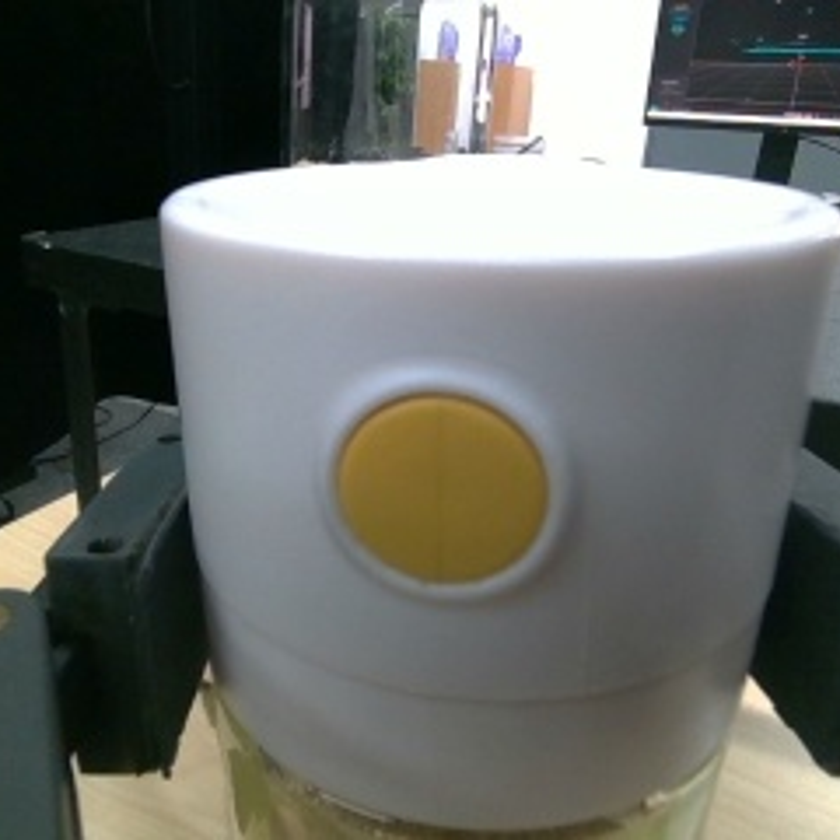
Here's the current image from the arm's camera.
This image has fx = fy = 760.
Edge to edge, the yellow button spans 0.016 meters.
